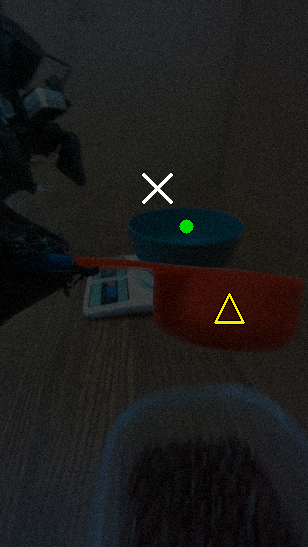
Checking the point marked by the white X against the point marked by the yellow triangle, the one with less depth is the point marked by the yellow triangle.
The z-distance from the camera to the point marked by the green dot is 47.8 cm.
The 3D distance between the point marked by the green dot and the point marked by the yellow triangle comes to 39.5 cm.
